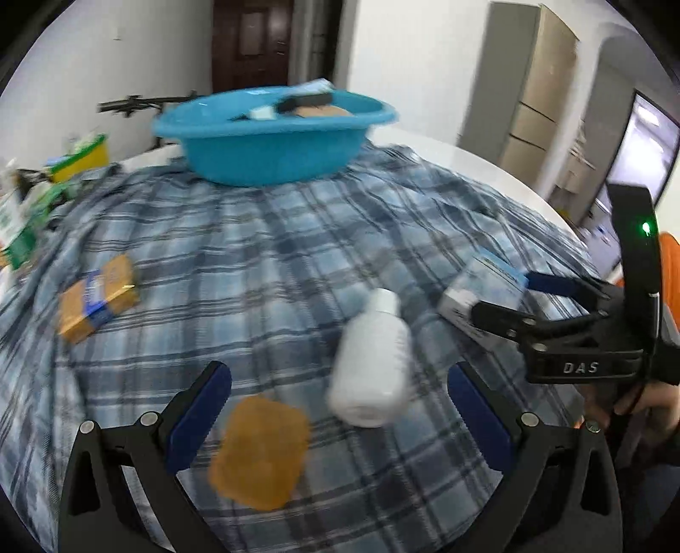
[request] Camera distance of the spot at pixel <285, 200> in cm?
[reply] Roughly 27.7 centimetres.
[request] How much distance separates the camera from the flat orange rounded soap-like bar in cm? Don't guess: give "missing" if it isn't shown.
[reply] Roughly 11.2 centimetres.
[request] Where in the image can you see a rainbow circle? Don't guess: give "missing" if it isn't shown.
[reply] missing
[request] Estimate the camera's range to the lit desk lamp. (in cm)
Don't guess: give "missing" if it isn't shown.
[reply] missing
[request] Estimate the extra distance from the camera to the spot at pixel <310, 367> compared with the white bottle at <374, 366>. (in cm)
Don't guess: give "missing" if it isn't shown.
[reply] Roughly 3.8 centimetres.
